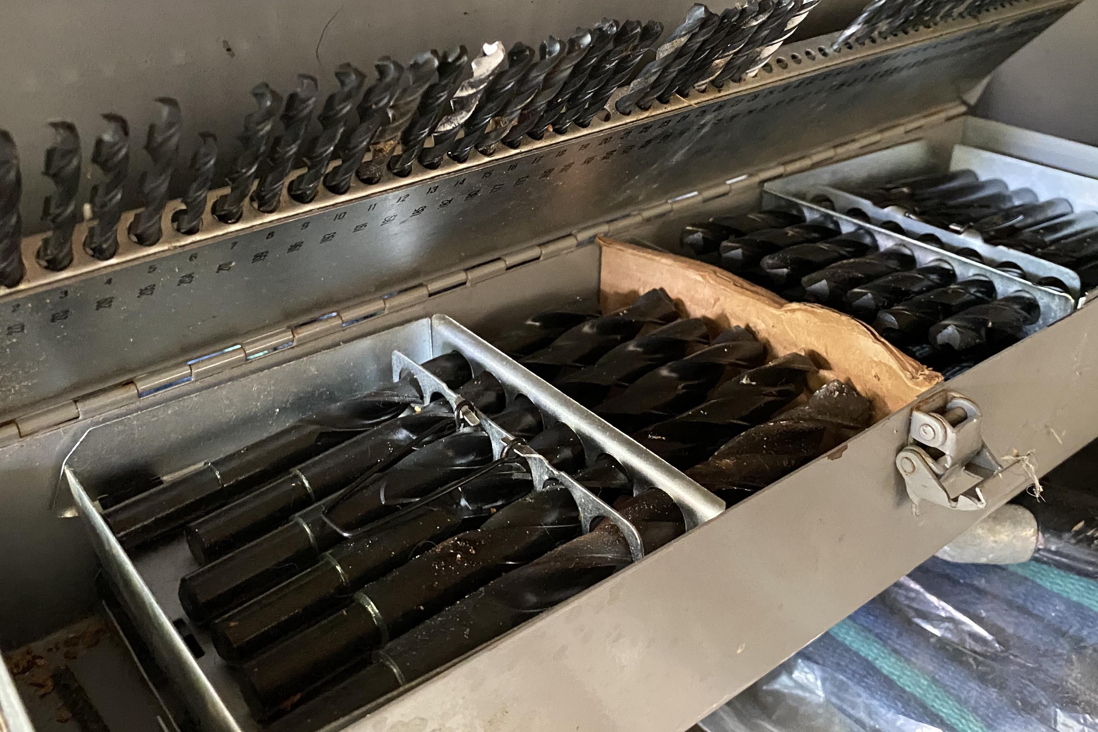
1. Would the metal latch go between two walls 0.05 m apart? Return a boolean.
True
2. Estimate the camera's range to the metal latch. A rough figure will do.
0.27 m
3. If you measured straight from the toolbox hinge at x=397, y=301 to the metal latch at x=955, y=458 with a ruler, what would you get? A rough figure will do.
0.16 m
